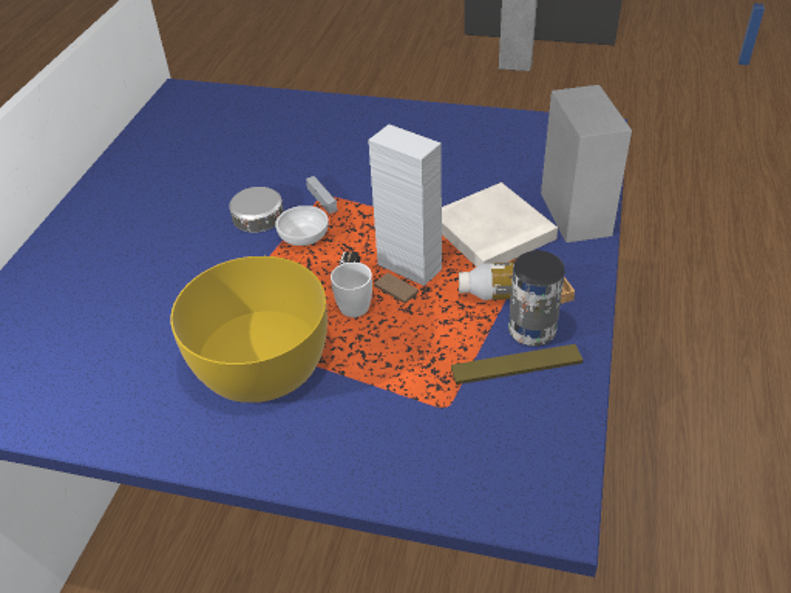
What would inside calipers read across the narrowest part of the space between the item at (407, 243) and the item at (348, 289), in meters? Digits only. 0.063
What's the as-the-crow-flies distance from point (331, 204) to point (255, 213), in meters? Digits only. 0.125
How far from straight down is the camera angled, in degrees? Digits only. 46
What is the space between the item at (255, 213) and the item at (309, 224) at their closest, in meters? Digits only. 0.013
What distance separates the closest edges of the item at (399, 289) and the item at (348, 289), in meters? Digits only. 0.026
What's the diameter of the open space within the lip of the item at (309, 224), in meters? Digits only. 0.075
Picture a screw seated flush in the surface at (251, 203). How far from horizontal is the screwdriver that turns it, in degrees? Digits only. 90
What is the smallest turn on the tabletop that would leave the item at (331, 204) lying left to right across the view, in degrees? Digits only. 60
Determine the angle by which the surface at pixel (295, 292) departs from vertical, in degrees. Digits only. 11
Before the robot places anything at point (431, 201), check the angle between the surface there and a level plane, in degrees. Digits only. 90
